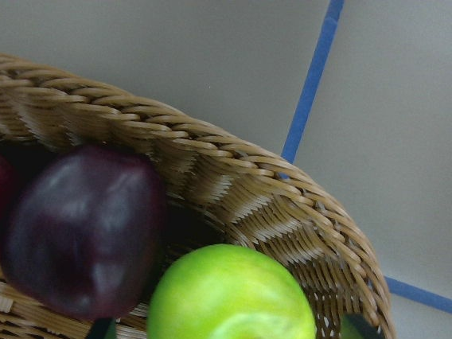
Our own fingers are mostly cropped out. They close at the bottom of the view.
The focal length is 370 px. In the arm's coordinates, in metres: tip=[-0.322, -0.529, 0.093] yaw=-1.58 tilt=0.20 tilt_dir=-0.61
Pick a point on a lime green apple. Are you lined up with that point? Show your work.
Lime green apple: at (231, 317)
Going straight down, the gripper lands at: (225, 322)
Error right in the image ≈ 0.003 m
Error up in the image ≈ 0.002 m
Image right, in the arm's axes = (cos(yaw), sin(yaw)) = (cos(-1.58), sin(-1.58)) = (-0.009, -1.000)
Image up, in the arm's axes = (-sin(yaw), cos(yaw)) = (1.000, -0.009)
Move = error right × image right + error up × image up = 0.003 × (-0.009, -1.000) + 0.002 × (1.000, -0.009) = (0.002, -0.003) m
Target = tip + move = (-0.322, -0.529) + (0.002, -0.003) = (-0.320, -0.532) m
Distance to move = √(0.002² + (-0.003)²) = 0.004 m
Lined up (within 0.02 m)? 0.004 < 0.02, so yes
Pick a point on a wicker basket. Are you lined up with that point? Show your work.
Wicker basket: at (0, 97)
Going straight down, the gripper lands at: (225, 322)
Error right in the image ≈ -0.106 m
Error up in the image ≈ 0.108 m
Image right, in the arm's axes = (cos(yaw), sin(yaw)) = (cos(-1.58), sin(-1.58)) = (-0.009, -1.000)
Image up, in the arm's axes = (-sin(yaw), cos(yaw)) = (1.000, -0.009)
Move = error right × image right + error up × image up = -0.106 × (-0.009, -1.000) + 0.108 × (1.000, -0.009) = (0.109, 0.105) m
Target = tip + move = (-0.322, -0.529) + (0.109, 0.105) = (-0.213, -0.424) m
Distance to move = √(0.109² + 0.105²) = 0.151 m
Lined up (within 0.02 m)? 0.151 ≥ 0.02, so no
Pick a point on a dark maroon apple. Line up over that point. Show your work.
Dark maroon apple: at (79, 248)
Going straight down, the gripper lands at: (225, 322)
Error right in the image ≈ -0.063 m
Error up in the image ≈ 0.034 m
Image right, in the arm's axes = (cos(yaw), sin(yaw)) = (cos(-1.58), sin(-1.58)) = (-0.009, -1.000)
Image up, in the arm's axes = (-sin(yaw), cos(yaw)) = (1.000, -0.009)
Move = error right × image right + error up × image up = -0.063 × (-0.009, -1.000) + 0.034 × (1.000, -0.009) = (0.035, 0.063) m
Target = tip + move = (-0.322, -0.529) + (0.035, 0.063) = (-0.287, -0.466) m
Distance to move = √(0.035² + 0.063²) = 0.072 m
Lined up already (within 0.02 m)? 0.072 ≥ 0.02, so no
